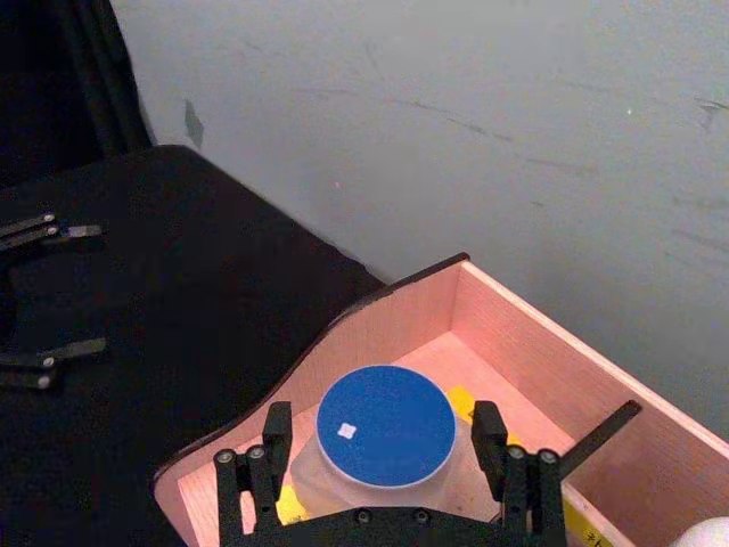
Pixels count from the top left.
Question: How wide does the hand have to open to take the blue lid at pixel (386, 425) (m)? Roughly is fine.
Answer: 0.04 meters

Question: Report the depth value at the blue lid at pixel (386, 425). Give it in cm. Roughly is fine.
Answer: Maybe 14 centimeters.

